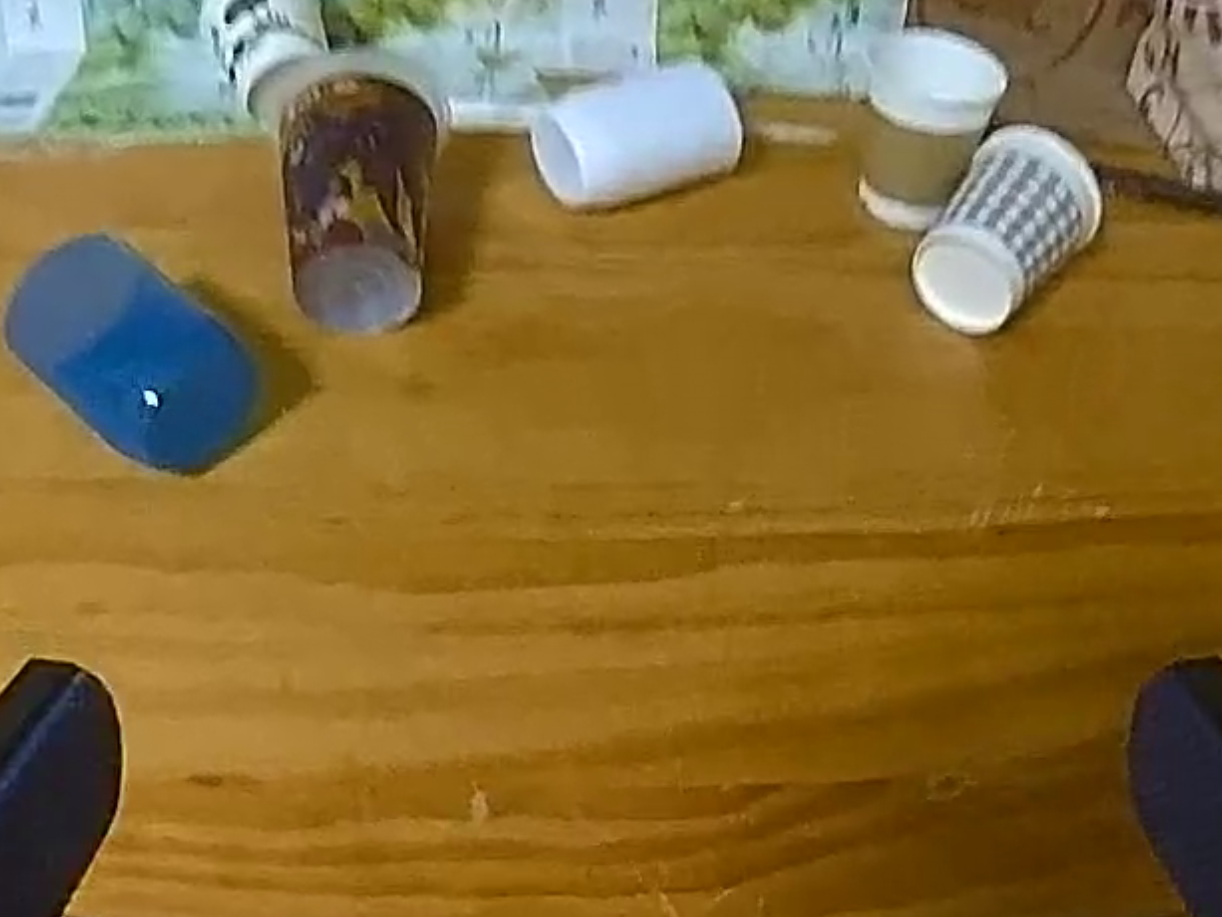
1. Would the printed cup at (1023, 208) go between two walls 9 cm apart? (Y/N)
Y
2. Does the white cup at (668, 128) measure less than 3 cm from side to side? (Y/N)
N
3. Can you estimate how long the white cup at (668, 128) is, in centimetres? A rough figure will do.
around 11 cm
